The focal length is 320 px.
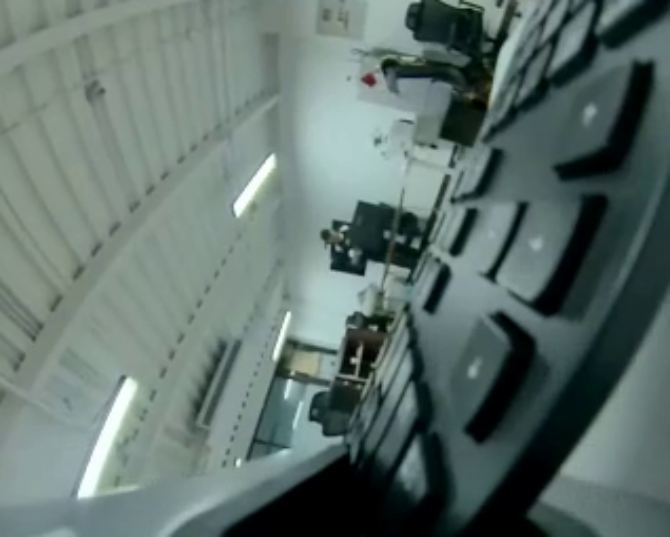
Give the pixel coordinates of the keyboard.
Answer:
[574, 129]

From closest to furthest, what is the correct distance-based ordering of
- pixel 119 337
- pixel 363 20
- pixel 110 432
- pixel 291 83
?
pixel 110 432, pixel 119 337, pixel 363 20, pixel 291 83

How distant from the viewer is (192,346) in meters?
3.643

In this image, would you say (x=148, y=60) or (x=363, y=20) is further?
(x=363, y=20)

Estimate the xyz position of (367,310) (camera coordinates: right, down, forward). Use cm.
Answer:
(55.0, 71.6, 537.6)

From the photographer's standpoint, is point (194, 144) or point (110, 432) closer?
point (110, 432)

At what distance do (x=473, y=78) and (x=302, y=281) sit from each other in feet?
15.637

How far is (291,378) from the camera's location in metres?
5.113

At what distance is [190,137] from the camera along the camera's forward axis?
304.1cm

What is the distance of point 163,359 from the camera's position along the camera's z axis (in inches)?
129.46

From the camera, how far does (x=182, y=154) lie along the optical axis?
2997mm

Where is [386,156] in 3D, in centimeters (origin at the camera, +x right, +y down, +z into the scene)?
(53.6, -122.3, 336.5)

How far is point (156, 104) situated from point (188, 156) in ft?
2.210

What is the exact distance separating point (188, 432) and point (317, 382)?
2.116 metres

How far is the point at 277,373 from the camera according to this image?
5142 millimetres

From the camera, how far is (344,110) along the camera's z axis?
4018 mm

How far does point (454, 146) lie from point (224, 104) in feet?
9.411

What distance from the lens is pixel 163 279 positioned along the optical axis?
3.127 metres
